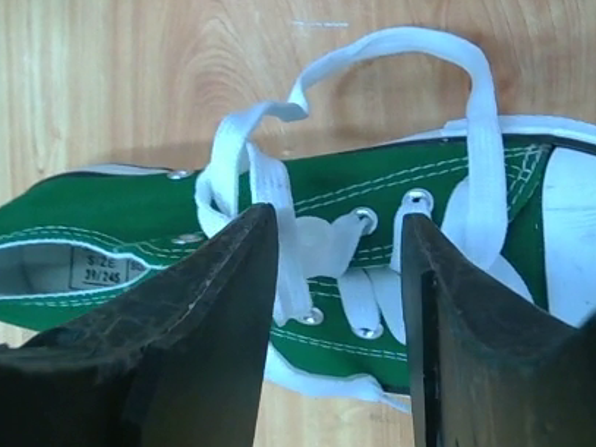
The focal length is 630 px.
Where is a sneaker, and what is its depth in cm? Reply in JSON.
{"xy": [576, 208], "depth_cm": 17.3}
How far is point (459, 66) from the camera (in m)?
0.225
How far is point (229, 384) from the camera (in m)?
0.098
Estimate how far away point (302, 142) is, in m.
0.241
